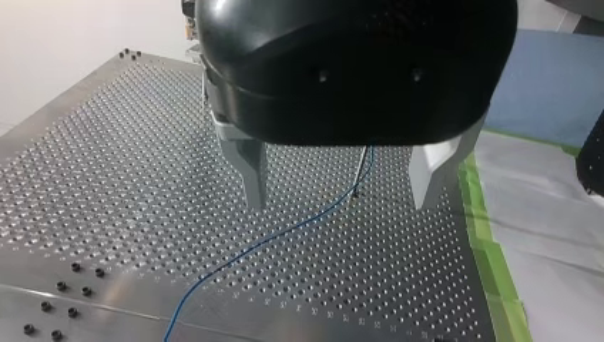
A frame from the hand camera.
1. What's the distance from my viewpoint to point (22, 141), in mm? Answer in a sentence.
It's 713 millimeters away.
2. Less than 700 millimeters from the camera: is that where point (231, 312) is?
Yes
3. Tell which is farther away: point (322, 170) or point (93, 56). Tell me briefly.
Farther: point (93, 56)
